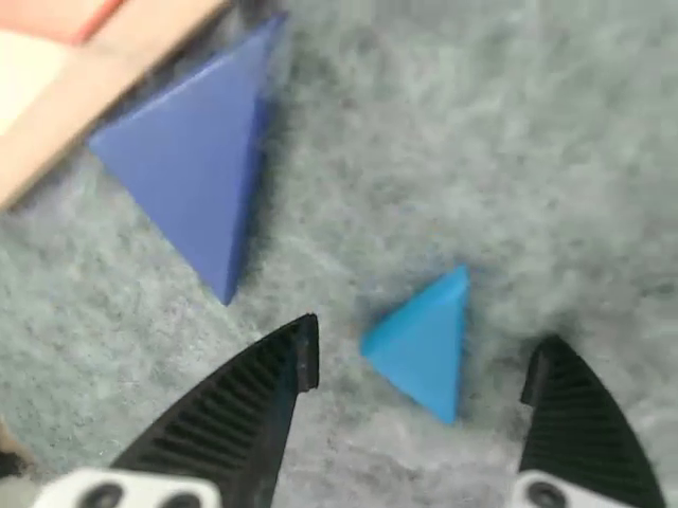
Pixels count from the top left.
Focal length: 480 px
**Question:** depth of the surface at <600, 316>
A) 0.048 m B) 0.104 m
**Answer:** B)

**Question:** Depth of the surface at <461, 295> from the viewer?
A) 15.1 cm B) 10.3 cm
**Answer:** B)

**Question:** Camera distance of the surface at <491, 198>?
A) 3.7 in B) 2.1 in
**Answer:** A)

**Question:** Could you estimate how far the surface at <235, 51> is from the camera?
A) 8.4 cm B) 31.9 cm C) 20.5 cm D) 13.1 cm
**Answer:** A)

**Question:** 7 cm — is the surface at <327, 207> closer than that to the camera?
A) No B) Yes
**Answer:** A)

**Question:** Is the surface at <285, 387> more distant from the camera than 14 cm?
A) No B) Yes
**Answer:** A)

